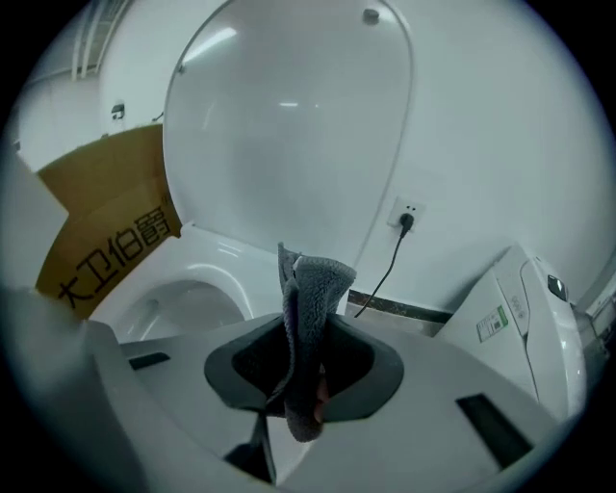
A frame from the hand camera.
Q: The surface at column 346, row 130 — depth? Answer in a sentence.
A: The distance between the lens and the surface at column 346, row 130 is 11.2 centimeters.
Q: what depth is the surface at column 295, row 202 at
Answer in a sentence.
A: The camera is separated from the surface at column 295, row 202 by 16.2 centimeters.
Q: what depth is the surface at column 314, row 172 at
Answer in a sentence.
A: The range from the camera to the surface at column 314, row 172 is 14.3 centimeters.
Q: Is the surface at column 384, row 228 at less than 70 centimeters from the camera? (yes/no)
A: Yes.
Q: Next, the distance between the surface at column 346, row 130 and the surface at column 309, row 313. Answer in a sentence.
A: The vector from the surface at column 346, row 130 to the surface at column 309, row 313 has a length of 15.6 centimeters.
